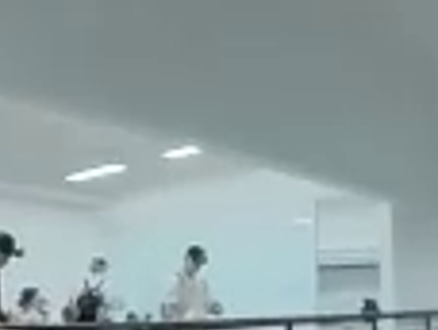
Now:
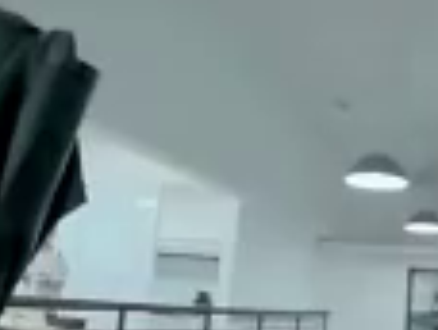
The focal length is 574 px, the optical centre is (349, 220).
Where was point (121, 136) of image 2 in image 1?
[267, 159]
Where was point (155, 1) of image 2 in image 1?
[277, 26]
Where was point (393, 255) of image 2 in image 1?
out of view
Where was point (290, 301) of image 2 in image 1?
out of view
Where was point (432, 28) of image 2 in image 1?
out of view
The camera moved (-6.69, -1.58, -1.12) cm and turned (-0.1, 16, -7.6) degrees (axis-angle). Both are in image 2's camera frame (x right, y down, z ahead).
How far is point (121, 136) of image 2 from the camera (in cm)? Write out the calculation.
In image 1: (267, 159)
Lens distortion: too large to triangulate
Depth by eye ≈ 382.7 cm
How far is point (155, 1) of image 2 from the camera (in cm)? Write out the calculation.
In image 1: (277, 26)
Lens distortion: too large to triangulate
Depth by eye ≈ 372.8 cm
